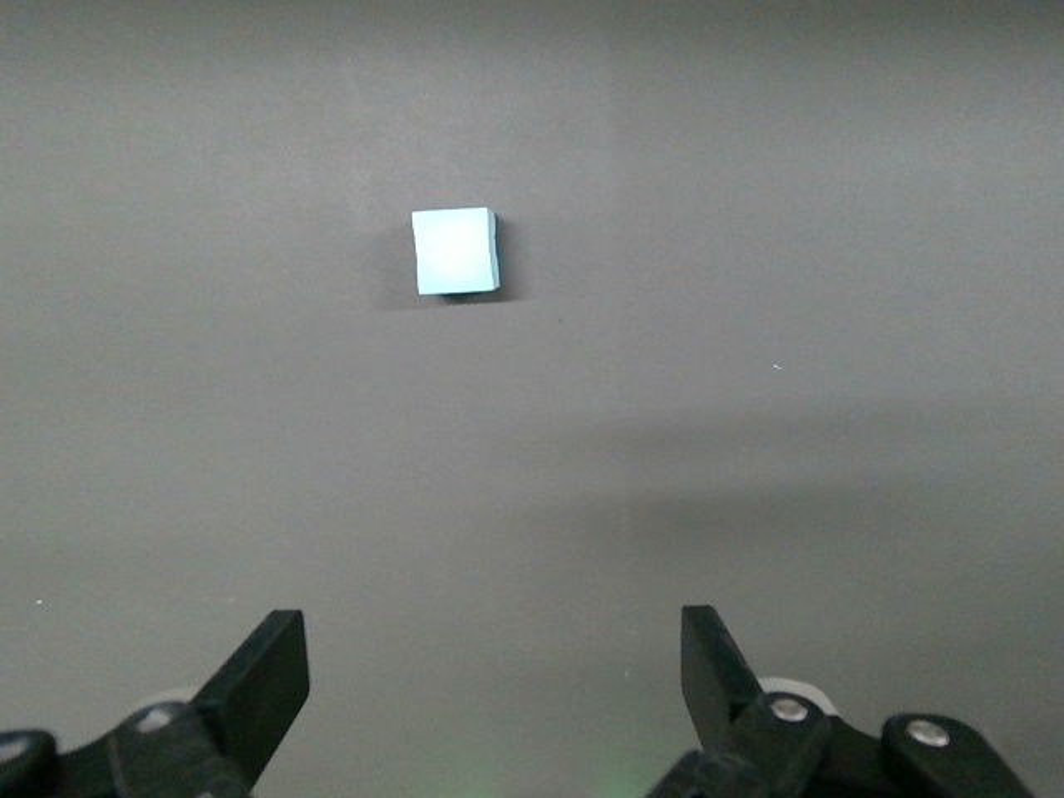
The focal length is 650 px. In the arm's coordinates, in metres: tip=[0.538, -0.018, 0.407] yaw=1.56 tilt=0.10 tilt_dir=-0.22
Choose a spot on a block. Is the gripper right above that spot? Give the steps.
Block: pixel (453, 236)
Spot straight below the gripper: (535, 392)
Offset right in the picture ≈ -0.058 m
Offset up in the picture ≈ 0.129 m
Picture right, in the arm's axes = (cos(yaw), sin(yaw)) = (cos(1.56), sin(1.56)) = (0.011, 1.000)
Picture up, in the arm's axes = (-sin(yaw), cos(yaw)) = (-1.000, 0.011)
Move = offset right · picture right + offset up · picture up = -0.058 · (0.011, 1.000) + 0.129 · (-1.000, 0.011) = (-0.130, -0.057) m
New position = tip + move = (0.538, -0.018) + (-0.130, -0.057) = (0.408, -0.075) m
Distance to move = √((-0.130)² + (-0.057)²) = 0.142 m
Lined up (within 0.02 m)? 0.142 ≥ 0.02, so no
